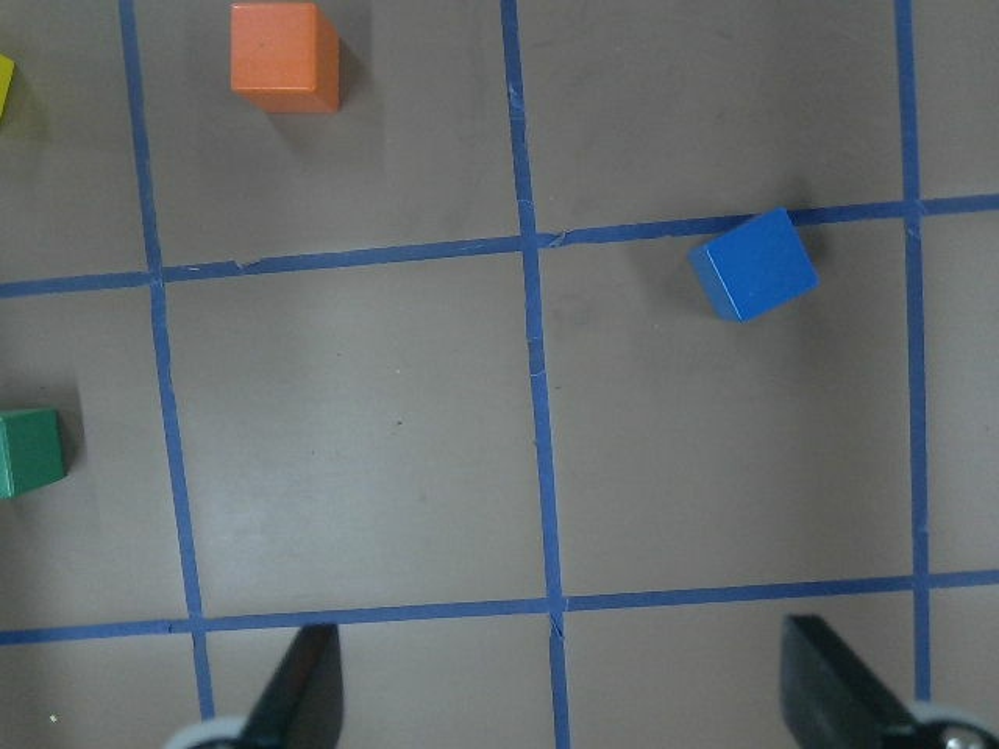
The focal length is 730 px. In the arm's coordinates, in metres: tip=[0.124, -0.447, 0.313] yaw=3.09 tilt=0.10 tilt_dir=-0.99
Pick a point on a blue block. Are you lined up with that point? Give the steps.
Blue block: pixel (754, 269)
Where the gripper would land: (550, 446)
Offset right in the picture ≈ 0.116 m
Offset up in the picture ≈ 0.105 m
Picture right, in the arm's axes = (cos(yaw), sin(yaw)) = (cos(3.09), sin(3.09)) = (-0.999, 0.052)
Picture up, in the arm's axes = (-sin(yaw), cos(yaw)) = (-0.052, -0.999)
Move = offset right × picture right + offset up × picture up = 0.116 × (-0.999, 0.052) + 0.105 × (-0.052, -0.999) = (-0.121, -0.099) m
Goal = tip + move = (0.124, -0.447) + (-0.121, -0.099) = (0.003, -0.546) m
Length of the move = √((-0.121)² + (-0.099)²) = 0.156 m
Lined up (within 0.02 m)? 0.156 ≥ 0.02, so no
